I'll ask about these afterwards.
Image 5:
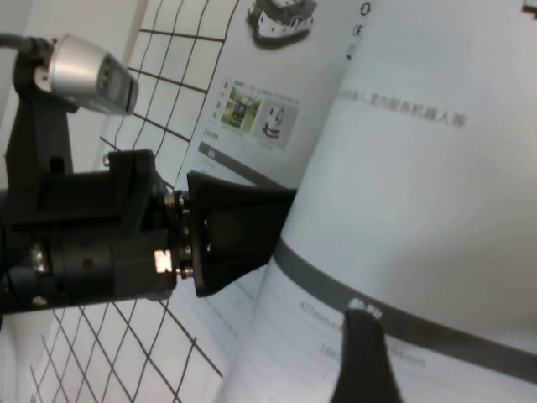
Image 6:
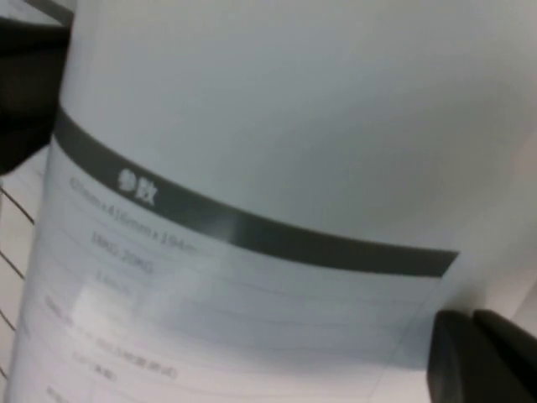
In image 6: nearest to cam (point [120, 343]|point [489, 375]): Point [489, 375]
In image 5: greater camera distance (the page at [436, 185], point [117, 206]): Point [117, 206]
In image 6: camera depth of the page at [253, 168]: 107 millimetres
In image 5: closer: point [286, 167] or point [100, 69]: Point [100, 69]
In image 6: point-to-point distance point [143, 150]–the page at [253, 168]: 25 millimetres
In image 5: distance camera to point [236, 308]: 310 millimetres
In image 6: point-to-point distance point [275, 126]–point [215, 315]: 45 millimetres
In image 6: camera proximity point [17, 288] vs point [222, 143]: Point [222, 143]
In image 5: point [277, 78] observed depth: 326 millimetres
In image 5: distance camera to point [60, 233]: 204 millimetres
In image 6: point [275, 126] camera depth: 104 millimetres
